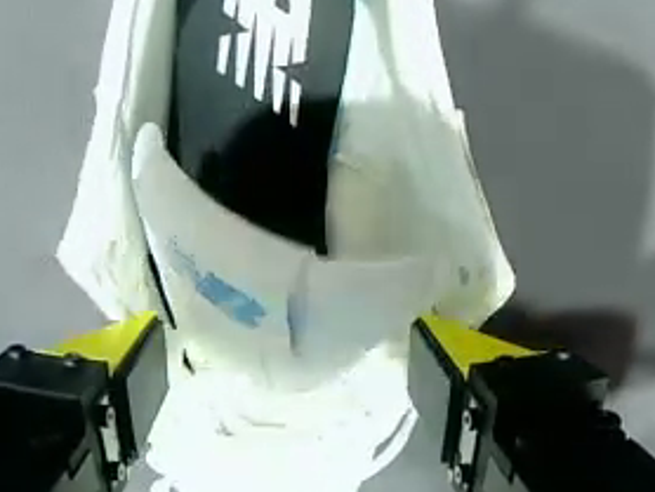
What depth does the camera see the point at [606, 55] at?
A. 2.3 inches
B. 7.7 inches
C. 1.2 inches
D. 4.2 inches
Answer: B
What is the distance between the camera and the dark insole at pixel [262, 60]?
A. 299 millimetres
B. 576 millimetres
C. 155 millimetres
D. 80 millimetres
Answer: C
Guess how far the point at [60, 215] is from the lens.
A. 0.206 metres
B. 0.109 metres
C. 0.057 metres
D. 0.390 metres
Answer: A
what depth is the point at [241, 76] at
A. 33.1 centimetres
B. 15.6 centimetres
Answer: B
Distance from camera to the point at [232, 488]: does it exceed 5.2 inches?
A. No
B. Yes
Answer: B
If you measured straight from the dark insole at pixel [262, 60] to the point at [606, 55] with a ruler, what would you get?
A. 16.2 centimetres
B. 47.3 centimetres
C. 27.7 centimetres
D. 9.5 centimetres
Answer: A
